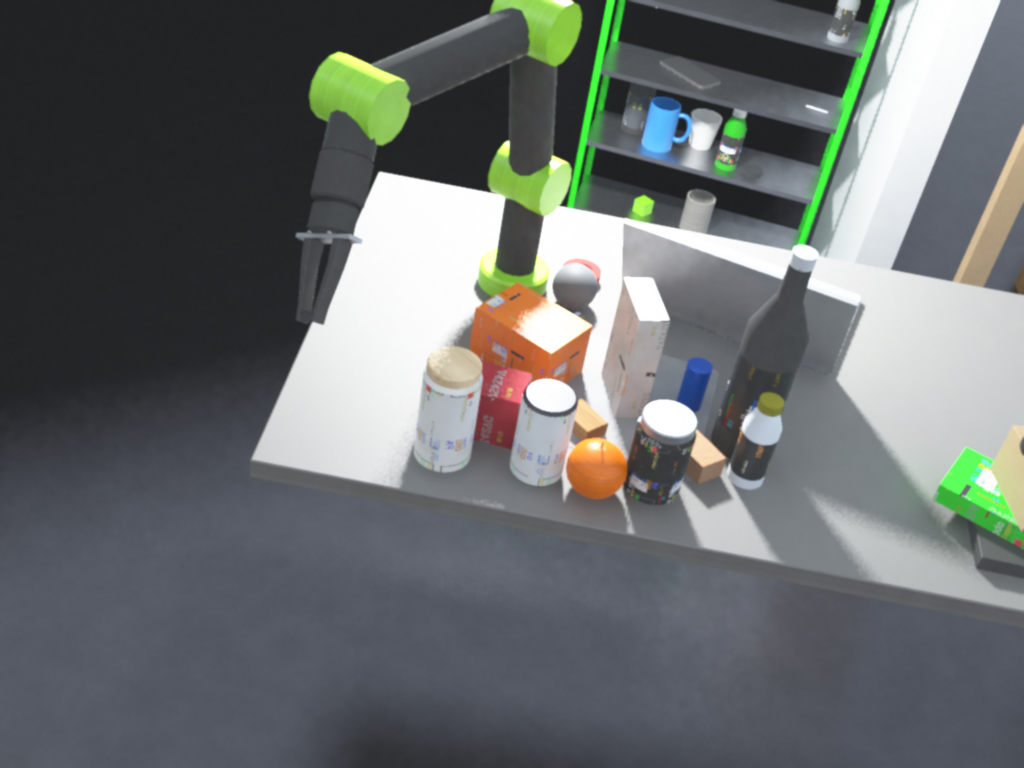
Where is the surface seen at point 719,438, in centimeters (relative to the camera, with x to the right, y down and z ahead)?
(26.8, 7.0, 157.6)

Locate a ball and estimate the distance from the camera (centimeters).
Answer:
[574, 286], 173.5 centimeters

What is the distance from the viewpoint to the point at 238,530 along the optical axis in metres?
2.343

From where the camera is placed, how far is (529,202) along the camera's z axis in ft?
5.475

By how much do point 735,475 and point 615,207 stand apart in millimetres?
1637

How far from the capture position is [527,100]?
156.0 cm

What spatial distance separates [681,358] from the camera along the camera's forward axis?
1727 millimetres

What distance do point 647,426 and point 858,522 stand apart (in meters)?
0.313

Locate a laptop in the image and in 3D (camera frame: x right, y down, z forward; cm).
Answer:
(731, 289), at (29.8, -12.8, 165.7)

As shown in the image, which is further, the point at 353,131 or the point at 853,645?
the point at 853,645

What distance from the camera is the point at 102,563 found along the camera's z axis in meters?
2.237

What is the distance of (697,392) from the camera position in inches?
63.53

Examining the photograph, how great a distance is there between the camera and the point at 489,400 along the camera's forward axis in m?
1.491

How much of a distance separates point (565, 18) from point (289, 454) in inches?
24.50

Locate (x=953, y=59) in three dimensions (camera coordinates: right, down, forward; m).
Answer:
(0.875, -0.643, 2.421)

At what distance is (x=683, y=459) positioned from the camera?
1444mm

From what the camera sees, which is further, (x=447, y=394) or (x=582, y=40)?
(x=582, y=40)

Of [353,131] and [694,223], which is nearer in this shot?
[353,131]

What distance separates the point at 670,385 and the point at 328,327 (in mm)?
475
